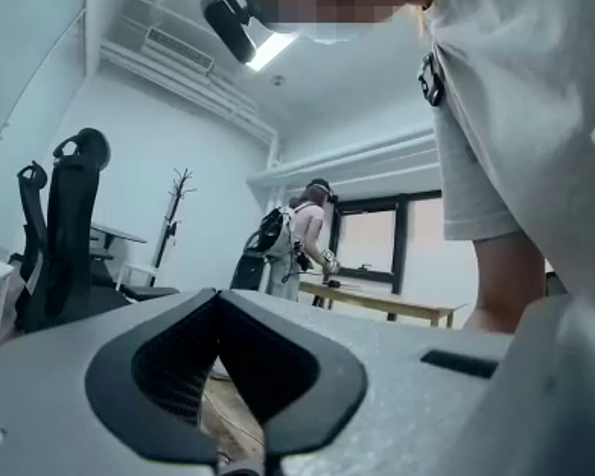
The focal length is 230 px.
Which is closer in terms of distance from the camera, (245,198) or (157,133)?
(157,133)

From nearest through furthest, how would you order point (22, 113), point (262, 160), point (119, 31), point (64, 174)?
point (64, 174) < point (22, 113) < point (119, 31) < point (262, 160)

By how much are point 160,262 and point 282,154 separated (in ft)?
8.413

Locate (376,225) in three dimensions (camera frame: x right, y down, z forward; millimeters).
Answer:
(890, -114, 2686)

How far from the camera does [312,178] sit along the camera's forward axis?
2.933 metres

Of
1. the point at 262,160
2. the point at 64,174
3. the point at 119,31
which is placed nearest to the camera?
the point at 64,174

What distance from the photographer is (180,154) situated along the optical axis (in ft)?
8.828

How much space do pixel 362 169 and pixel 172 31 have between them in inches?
118.03

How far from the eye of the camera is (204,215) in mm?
3043

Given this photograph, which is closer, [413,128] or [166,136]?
[413,128]

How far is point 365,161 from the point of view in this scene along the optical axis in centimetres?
219.0

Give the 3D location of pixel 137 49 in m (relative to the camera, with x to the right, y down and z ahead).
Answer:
(-2.013, -2.495, 1.822)

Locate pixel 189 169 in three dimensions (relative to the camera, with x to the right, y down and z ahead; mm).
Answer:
(-1480, -923, 2816)

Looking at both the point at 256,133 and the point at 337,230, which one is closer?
the point at 337,230

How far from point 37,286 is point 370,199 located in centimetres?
295.9

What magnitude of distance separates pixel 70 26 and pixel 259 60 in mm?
1915

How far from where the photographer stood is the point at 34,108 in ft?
2.566

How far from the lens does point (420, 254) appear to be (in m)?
2.296

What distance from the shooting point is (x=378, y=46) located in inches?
84.89

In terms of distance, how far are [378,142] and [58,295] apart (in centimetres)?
235.0

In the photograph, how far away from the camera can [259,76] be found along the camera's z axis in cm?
276.9

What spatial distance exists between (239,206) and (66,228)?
118.95 inches

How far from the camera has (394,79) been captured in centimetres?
245.9
